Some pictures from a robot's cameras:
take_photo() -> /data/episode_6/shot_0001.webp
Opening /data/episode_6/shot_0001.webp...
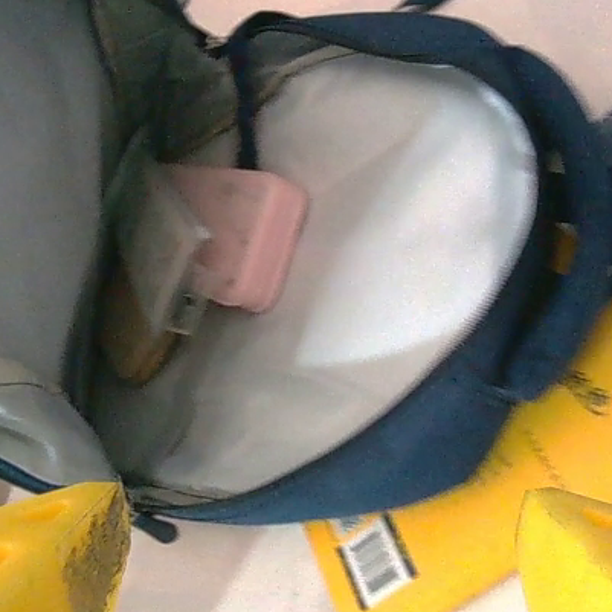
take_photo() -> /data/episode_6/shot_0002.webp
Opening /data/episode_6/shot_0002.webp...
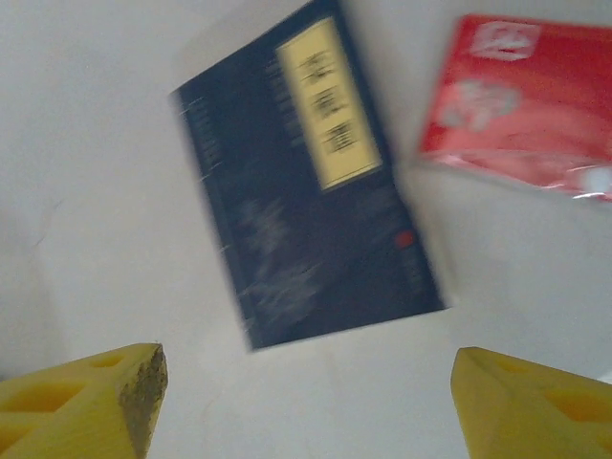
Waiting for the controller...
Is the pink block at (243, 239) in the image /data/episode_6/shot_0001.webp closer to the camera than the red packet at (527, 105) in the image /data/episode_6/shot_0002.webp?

No.

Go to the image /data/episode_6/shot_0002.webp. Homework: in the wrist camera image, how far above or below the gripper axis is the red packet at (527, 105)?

Up by 45 mm.

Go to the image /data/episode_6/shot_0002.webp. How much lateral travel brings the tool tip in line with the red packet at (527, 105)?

Right by 107 mm.

